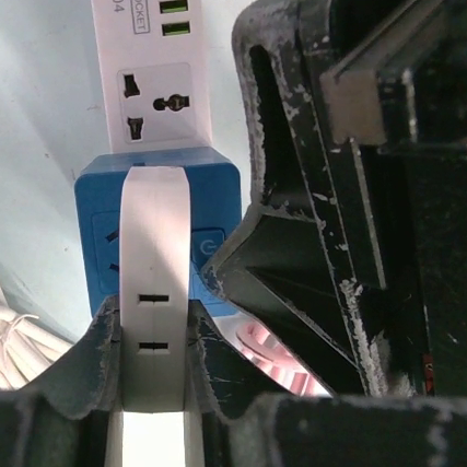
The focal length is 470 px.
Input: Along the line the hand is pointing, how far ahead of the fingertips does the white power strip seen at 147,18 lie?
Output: Estimated 0.133 meters.
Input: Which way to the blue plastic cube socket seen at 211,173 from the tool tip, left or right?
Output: I'd say right.
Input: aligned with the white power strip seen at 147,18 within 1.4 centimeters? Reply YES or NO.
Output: NO.
